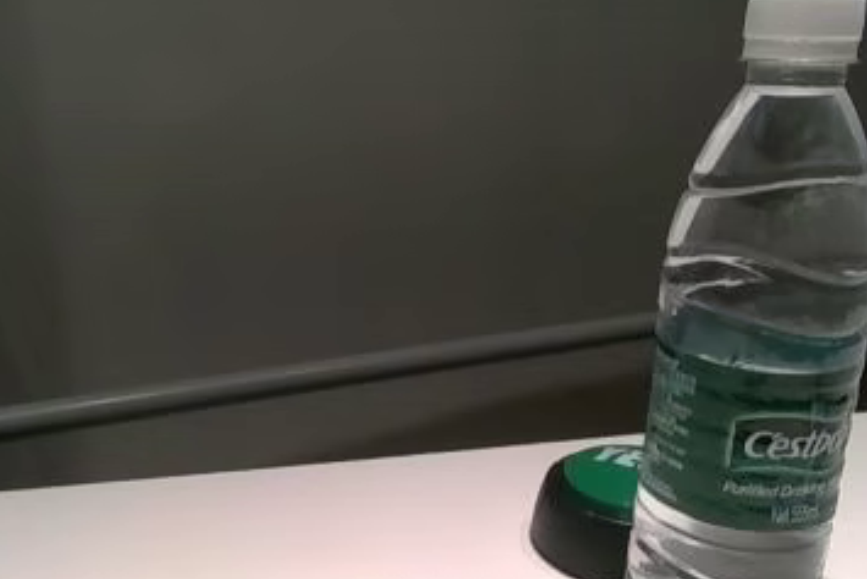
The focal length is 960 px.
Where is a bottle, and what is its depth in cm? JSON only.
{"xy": [772, 240], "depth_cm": 26.5}
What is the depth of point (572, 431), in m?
1.12
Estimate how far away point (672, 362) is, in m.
0.29
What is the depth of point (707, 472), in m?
0.29
